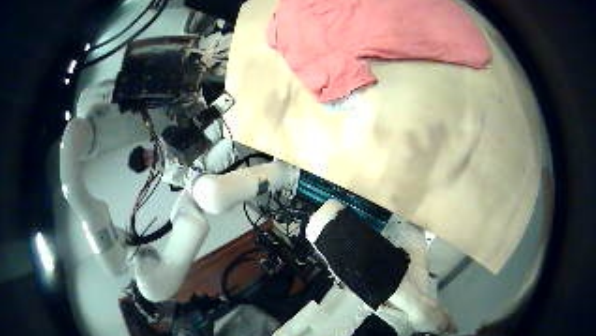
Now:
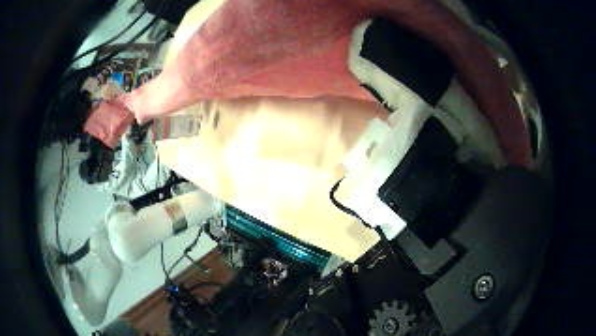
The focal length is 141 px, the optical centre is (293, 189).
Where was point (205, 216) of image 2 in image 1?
[280, 183]
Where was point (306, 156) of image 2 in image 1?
[383, 132]
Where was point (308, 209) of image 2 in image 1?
[381, 172]
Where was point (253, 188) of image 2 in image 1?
[336, 156]
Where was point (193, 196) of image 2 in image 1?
[274, 163]
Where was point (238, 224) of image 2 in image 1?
[309, 190]
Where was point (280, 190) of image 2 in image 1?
[360, 157]
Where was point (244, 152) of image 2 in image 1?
[331, 128]
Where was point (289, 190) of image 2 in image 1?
[368, 157]
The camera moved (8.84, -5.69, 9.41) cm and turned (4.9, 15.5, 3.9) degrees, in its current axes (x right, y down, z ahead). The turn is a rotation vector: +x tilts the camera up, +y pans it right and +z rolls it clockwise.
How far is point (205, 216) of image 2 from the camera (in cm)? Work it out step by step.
In image 1: (280, 183)
Lens distortion: too large to triangulate
Depth by eye ≈ 36.4 cm
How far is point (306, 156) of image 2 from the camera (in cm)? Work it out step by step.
In image 1: (383, 132)
Lens distortion: too large to triangulate
Depth by eye ≈ 21.8 cm
